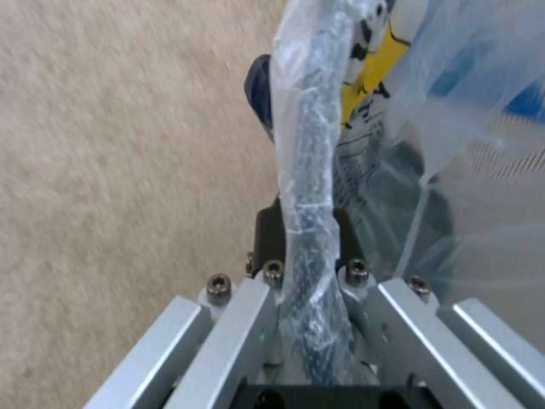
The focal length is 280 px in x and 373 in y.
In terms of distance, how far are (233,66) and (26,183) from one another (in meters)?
0.265

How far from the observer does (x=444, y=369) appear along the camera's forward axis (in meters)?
0.062

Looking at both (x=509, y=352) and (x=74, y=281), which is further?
(x=74, y=281)

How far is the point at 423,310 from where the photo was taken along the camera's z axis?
77 mm

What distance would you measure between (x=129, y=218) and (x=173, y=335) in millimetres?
282

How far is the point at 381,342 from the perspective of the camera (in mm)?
88

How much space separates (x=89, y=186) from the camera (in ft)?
1.052

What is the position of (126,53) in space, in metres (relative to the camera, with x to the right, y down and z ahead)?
(-0.183, -0.145, 0.345)

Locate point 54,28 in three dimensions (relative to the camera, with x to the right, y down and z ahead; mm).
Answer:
(-279, -171, 348)

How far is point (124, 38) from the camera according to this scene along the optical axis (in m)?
0.347

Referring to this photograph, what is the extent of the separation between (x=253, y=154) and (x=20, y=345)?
29.9 centimetres

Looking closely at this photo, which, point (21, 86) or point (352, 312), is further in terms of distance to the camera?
point (21, 86)

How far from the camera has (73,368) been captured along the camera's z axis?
0.294 metres

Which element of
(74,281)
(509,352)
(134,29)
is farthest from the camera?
(134,29)

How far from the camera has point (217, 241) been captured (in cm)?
31.8

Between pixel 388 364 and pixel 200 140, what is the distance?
0.960 feet

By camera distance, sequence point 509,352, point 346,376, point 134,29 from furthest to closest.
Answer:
point 134,29 > point 346,376 > point 509,352

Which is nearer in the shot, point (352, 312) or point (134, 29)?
point (352, 312)

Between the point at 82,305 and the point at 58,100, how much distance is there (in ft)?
0.620

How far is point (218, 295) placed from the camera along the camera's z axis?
0.301 feet

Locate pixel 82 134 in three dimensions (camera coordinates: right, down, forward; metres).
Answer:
(-0.229, -0.065, 0.329)

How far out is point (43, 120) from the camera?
1.083 feet
